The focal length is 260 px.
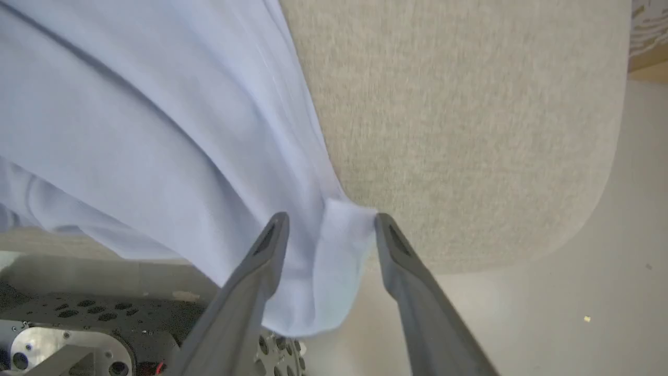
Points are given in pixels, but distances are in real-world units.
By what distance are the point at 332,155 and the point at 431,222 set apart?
0.078 m

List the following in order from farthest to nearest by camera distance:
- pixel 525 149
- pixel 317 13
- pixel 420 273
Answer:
pixel 525 149
pixel 317 13
pixel 420 273

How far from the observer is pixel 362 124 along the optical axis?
0.465 ft

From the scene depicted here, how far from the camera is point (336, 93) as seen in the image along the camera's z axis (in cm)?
13.6

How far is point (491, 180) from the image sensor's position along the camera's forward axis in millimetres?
161

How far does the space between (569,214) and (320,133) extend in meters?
0.187

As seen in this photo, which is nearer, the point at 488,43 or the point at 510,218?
the point at 488,43

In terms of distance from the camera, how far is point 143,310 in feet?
1.350

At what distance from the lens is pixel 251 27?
120mm

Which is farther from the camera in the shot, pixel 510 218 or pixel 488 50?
pixel 510 218

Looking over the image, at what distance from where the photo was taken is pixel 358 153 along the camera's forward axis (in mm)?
146

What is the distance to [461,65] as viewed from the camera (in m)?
0.142

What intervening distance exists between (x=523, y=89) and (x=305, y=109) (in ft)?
0.430

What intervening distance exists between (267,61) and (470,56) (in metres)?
0.111

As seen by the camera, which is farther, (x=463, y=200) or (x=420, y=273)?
(x=463, y=200)

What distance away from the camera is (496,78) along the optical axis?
14.6cm

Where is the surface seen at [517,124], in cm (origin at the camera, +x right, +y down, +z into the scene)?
(11.1, -5.1, 15.4)

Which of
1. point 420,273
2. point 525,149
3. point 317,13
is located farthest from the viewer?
point 525,149

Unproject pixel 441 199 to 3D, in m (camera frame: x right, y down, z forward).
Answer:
(0.066, -0.006, 0.160)

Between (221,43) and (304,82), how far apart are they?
0.042 m

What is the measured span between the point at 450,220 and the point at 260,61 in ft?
0.465

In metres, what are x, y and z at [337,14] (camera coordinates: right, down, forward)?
(0.002, -0.098, 0.128)

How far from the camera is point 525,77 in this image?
149 mm
